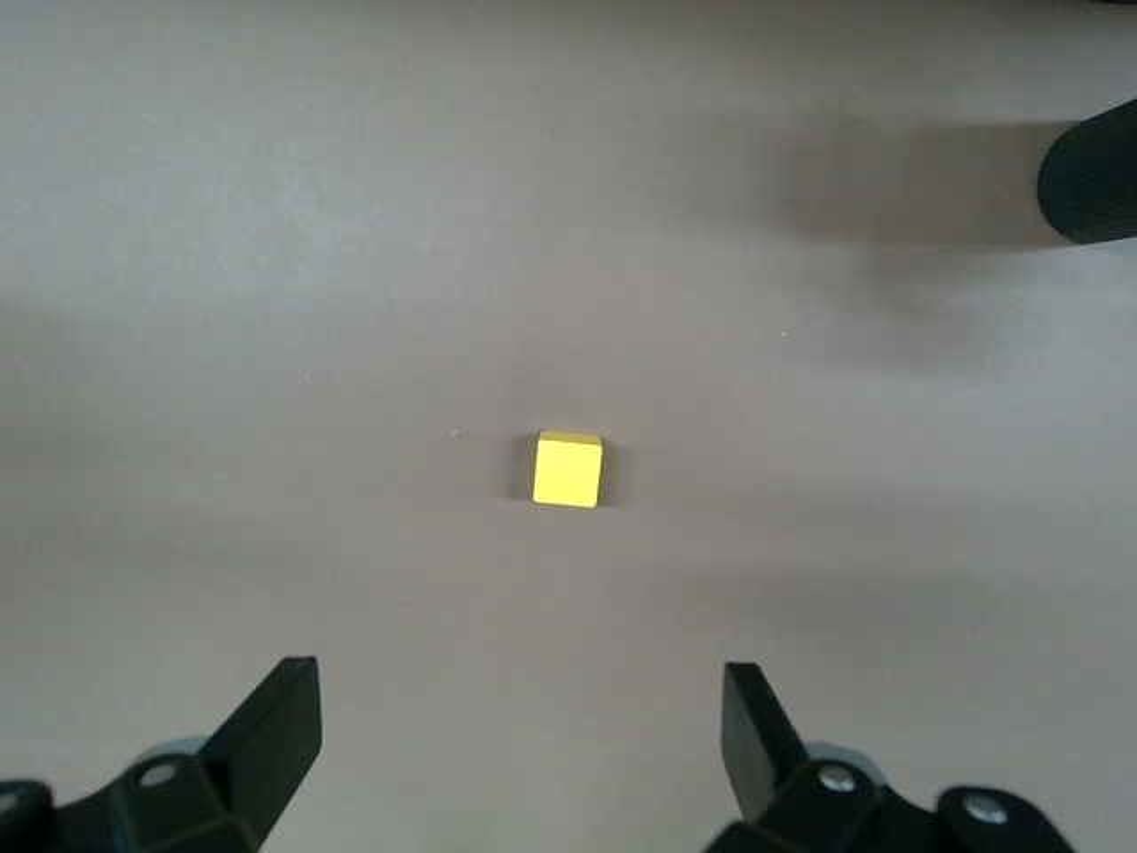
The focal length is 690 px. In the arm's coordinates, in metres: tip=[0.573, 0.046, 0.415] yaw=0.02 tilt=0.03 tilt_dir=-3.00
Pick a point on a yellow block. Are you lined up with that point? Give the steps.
Yellow block: at (569, 470)
Where the gripper would land: (566, 449)
Error right in the image ≈ 0.002 m
Error up in the image ≈ -0.016 m
Image right, in the arm's axes = (cos(yaw), sin(yaw)) = (cos(0.02), sin(0.02)) = (1.000, 0.020)
Image up, in the arm's axes = (-sin(yaw), cos(yaw)) = (-0.020, 1.000)
Move = error right × image right + error up × image up = 0.002 × (1.000, 0.020) + (-0.016) × (-0.020, 1.000) = (0.002, -0.016) m
New position = tip + move = (0.573, 0.046) + (0.002, -0.016) = (0.575, 0.030) m
Distance to move = √(0.002² + (-0.016)²) = 0.016 m
Lined up (within 0.02 m)? 0.016 < 0.02, so yes
